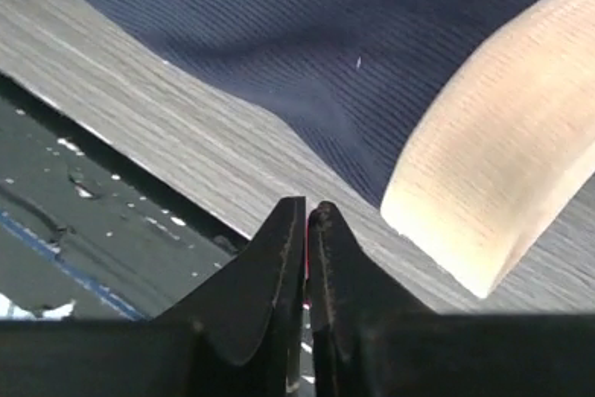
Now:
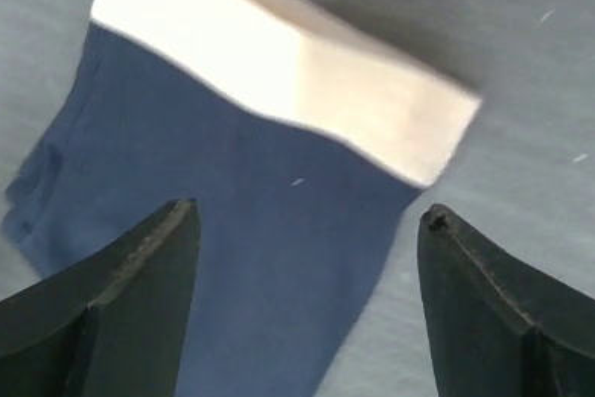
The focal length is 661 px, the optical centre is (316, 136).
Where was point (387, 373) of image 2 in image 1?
out of view
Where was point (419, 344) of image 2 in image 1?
out of view
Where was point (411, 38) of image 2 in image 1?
out of view
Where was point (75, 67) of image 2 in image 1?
out of view
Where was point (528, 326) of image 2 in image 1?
on the gripper
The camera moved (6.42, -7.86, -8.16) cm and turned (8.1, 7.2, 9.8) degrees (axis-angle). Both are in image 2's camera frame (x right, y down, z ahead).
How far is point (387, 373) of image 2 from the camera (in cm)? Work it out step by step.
In image 1: out of view, so can't triangulate
Estimated depth ≈ 27.0 cm
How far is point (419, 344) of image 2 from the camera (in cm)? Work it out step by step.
In image 1: out of view, so can't triangulate
Estimated depth ≈ 26.3 cm
